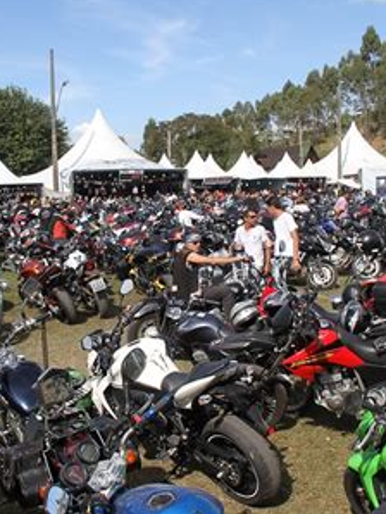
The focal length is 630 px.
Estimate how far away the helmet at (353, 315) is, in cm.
515.6
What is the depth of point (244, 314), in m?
5.672
